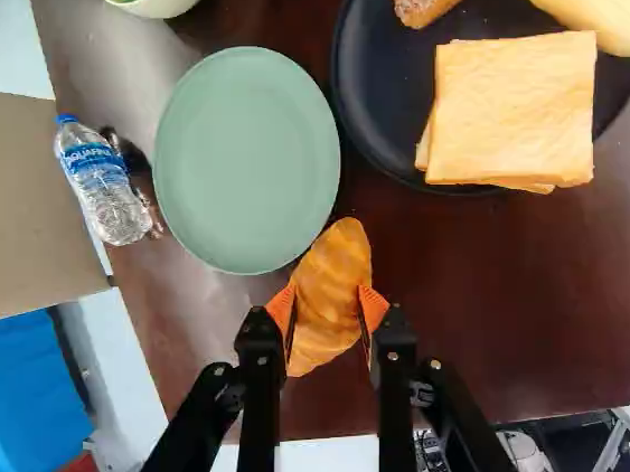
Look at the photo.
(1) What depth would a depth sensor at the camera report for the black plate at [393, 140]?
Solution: Approx. 265 mm.
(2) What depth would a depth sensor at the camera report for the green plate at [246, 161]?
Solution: Approx. 333 mm.
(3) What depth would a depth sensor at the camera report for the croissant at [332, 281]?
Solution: Approx. 180 mm.
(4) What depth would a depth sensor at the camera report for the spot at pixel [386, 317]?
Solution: Approx. 144 mm.
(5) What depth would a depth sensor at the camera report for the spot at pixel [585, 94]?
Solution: Approx. 178 mm.
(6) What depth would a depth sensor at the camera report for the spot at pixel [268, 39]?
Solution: Approx. 315 mm.
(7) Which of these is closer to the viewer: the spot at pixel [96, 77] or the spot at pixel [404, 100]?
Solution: The spot at pixel [404, 100].
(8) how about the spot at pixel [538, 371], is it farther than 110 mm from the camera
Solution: Yes.
